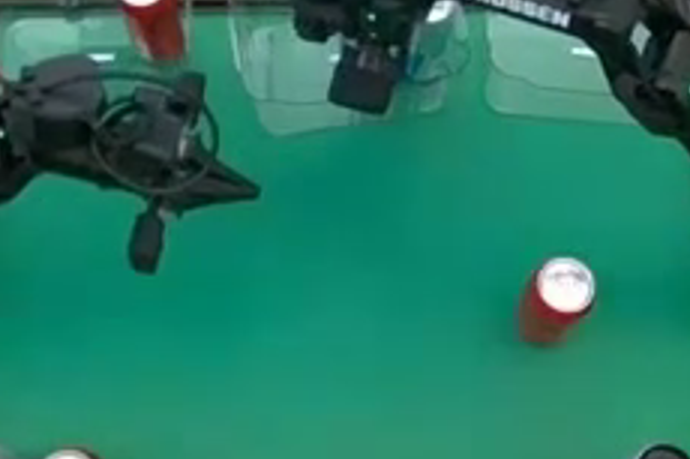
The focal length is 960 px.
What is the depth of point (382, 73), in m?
0.951
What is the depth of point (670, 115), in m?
0.773
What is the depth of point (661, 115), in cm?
77.9
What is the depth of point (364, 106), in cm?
95.1
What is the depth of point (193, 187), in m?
0.860
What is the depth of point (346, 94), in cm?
94.9
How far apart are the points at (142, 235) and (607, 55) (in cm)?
41.6
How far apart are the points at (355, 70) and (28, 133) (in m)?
0.319
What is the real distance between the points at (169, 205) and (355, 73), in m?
0.229
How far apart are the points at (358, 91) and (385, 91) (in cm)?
2.7
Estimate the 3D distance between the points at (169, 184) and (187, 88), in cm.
9.4
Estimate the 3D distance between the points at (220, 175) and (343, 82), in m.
0.160
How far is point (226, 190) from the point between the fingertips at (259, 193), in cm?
3.3
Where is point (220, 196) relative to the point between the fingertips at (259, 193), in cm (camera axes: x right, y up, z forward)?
-3.5, -0.2, -1.2
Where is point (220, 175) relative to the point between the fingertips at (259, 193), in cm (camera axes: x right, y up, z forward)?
-3.6, 1.7, -0.7
